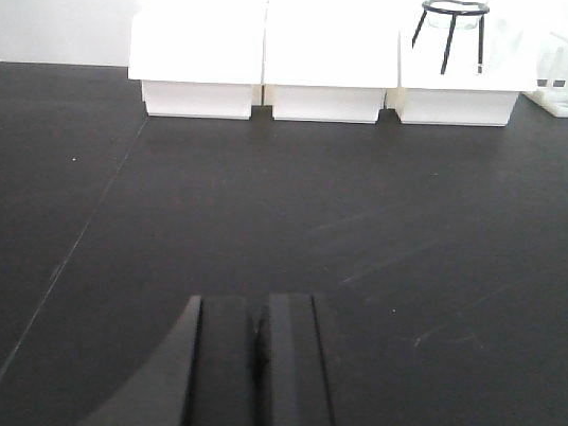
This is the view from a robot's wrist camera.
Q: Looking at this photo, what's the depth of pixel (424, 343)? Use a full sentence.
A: From where the picture was taken, pixel (424, 343) is about 0.335 m away.
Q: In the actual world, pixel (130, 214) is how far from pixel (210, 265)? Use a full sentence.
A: A string stretched from pixel (130, 214) to pixel (210, 265) would measure 0.102 m.
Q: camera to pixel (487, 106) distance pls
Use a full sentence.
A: The distance from the camera to pixel (487, 106) is 0.640 m.
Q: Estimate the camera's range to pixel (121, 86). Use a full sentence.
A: Pixel (121, 86) lies at roughly 0.725 m from the camera.
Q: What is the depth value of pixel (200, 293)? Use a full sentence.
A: In this image, the depth of pixel (200, 293) is roughly 0.362 m.
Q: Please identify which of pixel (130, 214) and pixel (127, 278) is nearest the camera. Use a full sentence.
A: Of pixel (130, 214) and pixel (127, 278), nearest the camera position is pixel (127, 278).
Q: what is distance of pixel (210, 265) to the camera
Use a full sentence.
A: In this image, the depth of pixel (210, 265) is roughly 0.388 m.
